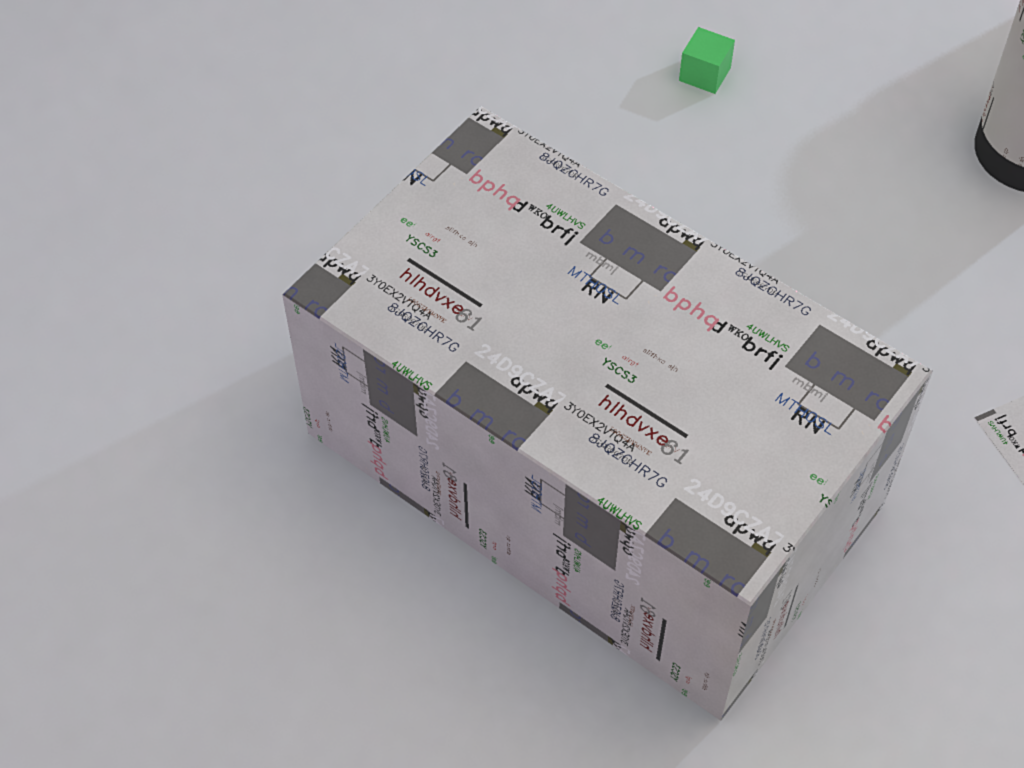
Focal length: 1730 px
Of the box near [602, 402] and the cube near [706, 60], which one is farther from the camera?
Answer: The cube is further.
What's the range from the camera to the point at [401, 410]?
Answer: Its depth is about 23.6 inches.
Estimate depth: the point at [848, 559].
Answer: Looks like 25.4 inches.
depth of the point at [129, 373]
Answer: Estimated at 27.2 inches.
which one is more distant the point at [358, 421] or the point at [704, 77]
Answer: The point at [704, 77], by depth.
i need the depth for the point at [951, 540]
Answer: 25.5 inches from the camera.
